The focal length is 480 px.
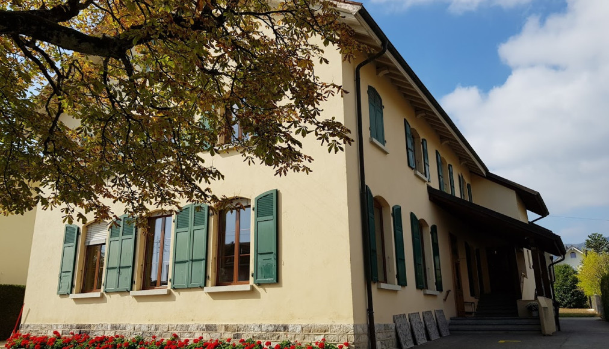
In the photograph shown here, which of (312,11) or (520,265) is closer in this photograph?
(312,11)

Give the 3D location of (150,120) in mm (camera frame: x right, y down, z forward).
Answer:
(-2185, -771, 6727)

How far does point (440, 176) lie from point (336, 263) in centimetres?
803

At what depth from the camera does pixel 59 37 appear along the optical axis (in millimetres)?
4965

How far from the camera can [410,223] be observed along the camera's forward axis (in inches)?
450

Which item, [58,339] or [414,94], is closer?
[58,339]

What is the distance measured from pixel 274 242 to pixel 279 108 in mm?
2876

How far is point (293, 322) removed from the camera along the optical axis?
8148mm

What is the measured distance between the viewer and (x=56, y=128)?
23.5 feet

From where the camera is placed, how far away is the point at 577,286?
3859 cm

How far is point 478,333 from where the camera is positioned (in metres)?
11.9

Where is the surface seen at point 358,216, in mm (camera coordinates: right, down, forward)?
(976, 758, 8609)

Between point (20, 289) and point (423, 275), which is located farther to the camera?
point (20, 289)

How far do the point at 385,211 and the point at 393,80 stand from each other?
3.58 meters

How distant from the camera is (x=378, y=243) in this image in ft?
32.7

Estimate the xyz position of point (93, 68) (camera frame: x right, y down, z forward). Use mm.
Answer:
(-3491, -1748, 7863)

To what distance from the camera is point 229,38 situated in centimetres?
584

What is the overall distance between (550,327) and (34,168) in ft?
36.2

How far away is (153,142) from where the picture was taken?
7.13 m

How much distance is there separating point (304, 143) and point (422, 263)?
511 centimetres

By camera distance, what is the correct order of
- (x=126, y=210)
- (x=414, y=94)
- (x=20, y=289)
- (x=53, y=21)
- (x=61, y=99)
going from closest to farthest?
(x=53, y=21) → (x=61, y=99) → (x=126, y=210) → (x=414, y=94) → (x=20, y=289)

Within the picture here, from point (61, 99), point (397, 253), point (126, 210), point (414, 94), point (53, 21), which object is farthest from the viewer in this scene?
point (414, 94)

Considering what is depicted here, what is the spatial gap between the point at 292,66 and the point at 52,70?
14.1ft
